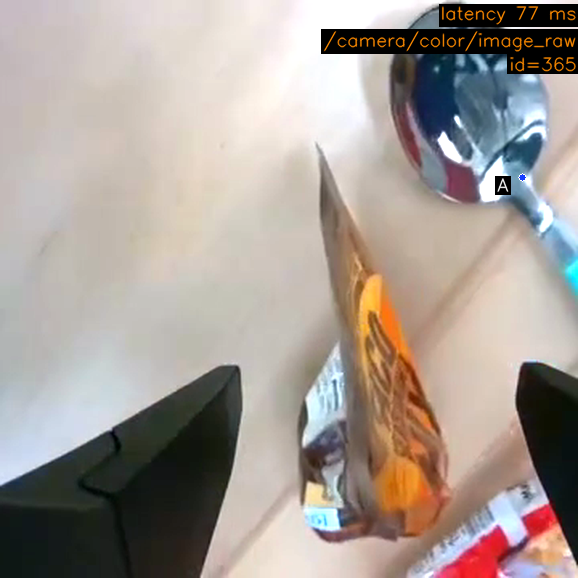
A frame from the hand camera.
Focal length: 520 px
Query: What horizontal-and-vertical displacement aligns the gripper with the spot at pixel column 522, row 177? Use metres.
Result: Right: 0.040m, up: 0.037m.
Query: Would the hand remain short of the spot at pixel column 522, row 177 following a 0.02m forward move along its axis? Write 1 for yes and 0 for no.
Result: 1
